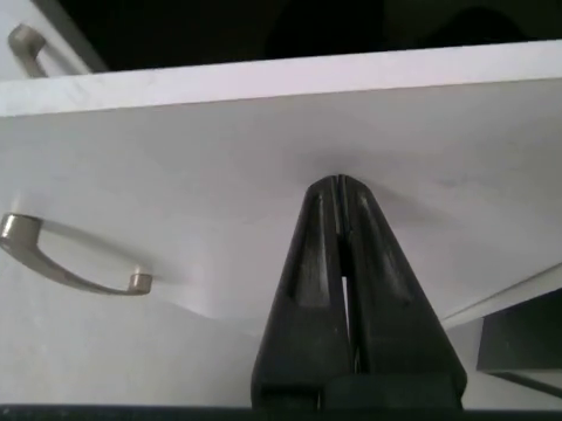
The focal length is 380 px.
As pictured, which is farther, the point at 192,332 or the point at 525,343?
the point at 192,332

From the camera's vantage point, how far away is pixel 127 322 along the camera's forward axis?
96.8 centimetres

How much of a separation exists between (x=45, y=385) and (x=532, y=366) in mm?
1054

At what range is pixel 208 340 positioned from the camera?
920mm

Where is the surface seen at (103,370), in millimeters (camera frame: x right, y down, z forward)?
(-424, 384, 947)

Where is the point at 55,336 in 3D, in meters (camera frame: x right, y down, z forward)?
(-0.560, 0.314, 0.992)

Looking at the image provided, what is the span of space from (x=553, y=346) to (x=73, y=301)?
104.3cm

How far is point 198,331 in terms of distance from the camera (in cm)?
93.0

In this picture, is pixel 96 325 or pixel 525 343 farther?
pixel 96 325

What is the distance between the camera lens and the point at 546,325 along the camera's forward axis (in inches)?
21.73

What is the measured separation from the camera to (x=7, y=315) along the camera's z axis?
1033mm

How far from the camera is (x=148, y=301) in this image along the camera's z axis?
97.2 cm

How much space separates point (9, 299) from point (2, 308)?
0.025 meters

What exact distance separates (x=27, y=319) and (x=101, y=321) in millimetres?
203

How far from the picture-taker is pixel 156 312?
96.1cm

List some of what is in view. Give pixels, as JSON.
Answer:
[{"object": "metal handle", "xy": [61, 274]}]

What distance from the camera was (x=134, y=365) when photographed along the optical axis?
3.075ft

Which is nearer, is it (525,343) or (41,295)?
(525,343)
